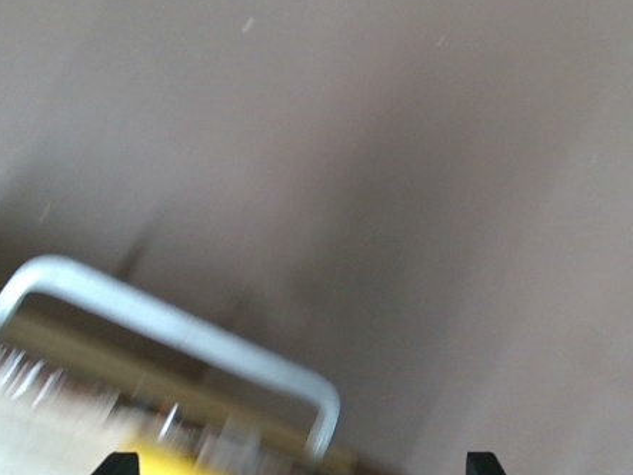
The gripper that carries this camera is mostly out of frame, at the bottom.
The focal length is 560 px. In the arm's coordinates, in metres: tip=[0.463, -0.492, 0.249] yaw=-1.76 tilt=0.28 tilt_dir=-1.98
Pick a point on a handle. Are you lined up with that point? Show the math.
Handle: at (60, 278)
Spot straight below the gripper: (233, 300)
Gap right in the picture ≈ -0.100 m
Gap up in the picture ≈ 0.035 m
Picture right, in the arm's axes = (cos(yaw), sin(yaw)) = (cos(-1.76), sin(-1.76)) = (-0.188, -0.982)
Picture up, in the arm's axes = (-sin(yaw), cos(yaw)) = (0.982, -0.188)
Move = gap right × picture right + gap up × picture up = -0.100 × (-0.188, -0.982) + 0.035 × (0.982, -0.188) = (0.053, 0.092) m
Goal = tip + move = (0.463, -0.492) + (0.053, 0.092) = (0.516, -0.400) m
Length of the move = √(0.053² + 0.092²) = 0.106 m
Lined up (within 0.02 m)? 0.106 ≥ 0.02, so no
